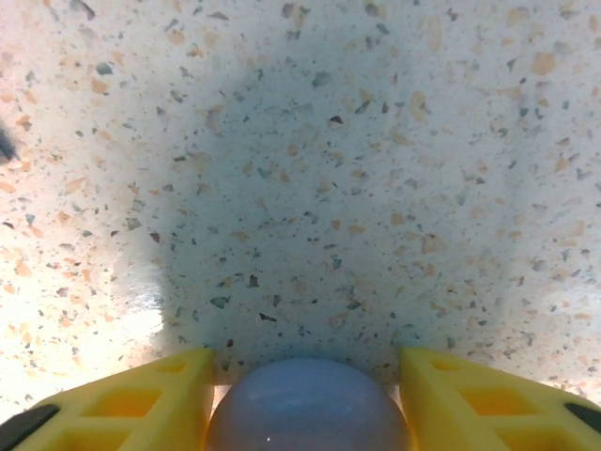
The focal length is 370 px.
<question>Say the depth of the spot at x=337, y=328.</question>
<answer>Approx. 8.9 cm</answer>
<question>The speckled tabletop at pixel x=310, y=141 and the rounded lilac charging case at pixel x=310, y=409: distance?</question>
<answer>Approx. 5.5 cm</answer>
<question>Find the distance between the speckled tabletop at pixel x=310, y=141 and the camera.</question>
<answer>Approx. 7.5 cm</answer>
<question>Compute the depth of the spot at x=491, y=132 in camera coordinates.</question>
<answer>Approx. 7.3 cm</answer>
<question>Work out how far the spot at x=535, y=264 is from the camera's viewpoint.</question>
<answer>Approx. 8.2 cm</answer>
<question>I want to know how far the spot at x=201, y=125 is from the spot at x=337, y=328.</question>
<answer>Approx. 5.6 cm</answer>
